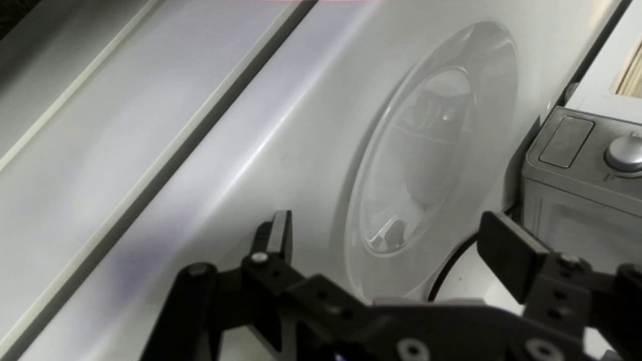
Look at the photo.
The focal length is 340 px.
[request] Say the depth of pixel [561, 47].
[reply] About 13in.
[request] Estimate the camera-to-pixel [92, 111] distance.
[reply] About 10in.
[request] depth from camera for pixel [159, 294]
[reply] About 5in.
